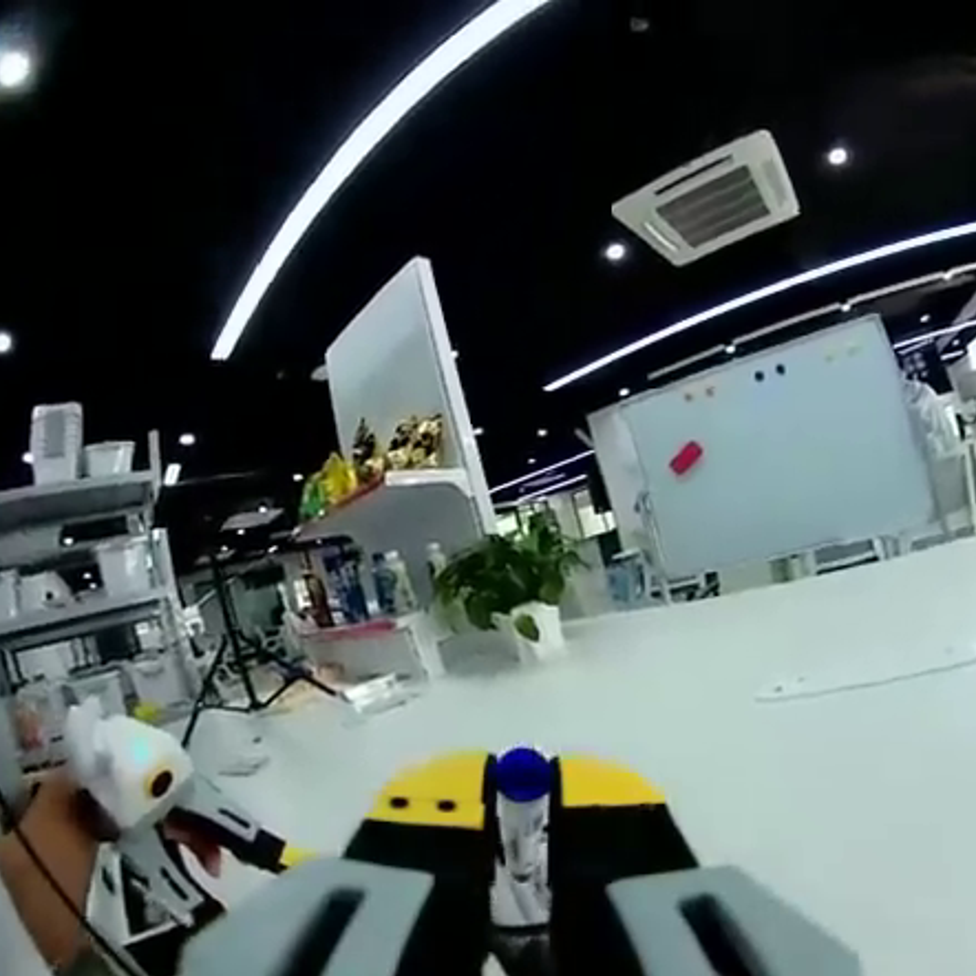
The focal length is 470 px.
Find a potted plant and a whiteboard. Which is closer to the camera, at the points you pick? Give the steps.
Potted plant: pixel (508, 579), depth ≈ 98.5 cm
Whiteboard: pixel (811, 462), depth ≈ 112.4 cm
Compare the depths: 98.5 < 112.4
Answer: potted plant
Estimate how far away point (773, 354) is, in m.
1.135
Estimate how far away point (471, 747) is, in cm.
60.7
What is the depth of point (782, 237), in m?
2.731
